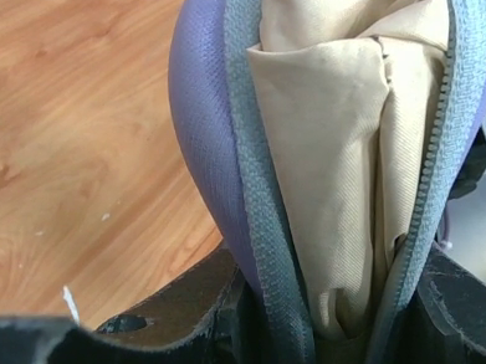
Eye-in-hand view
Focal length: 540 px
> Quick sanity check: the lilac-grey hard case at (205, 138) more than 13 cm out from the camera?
No
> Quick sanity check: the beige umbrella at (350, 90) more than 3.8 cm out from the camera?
Yes
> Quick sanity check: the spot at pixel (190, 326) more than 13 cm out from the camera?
No
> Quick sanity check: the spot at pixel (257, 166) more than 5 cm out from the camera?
Yes
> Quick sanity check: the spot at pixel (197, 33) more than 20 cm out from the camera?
No
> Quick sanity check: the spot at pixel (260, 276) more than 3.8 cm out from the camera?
Yes
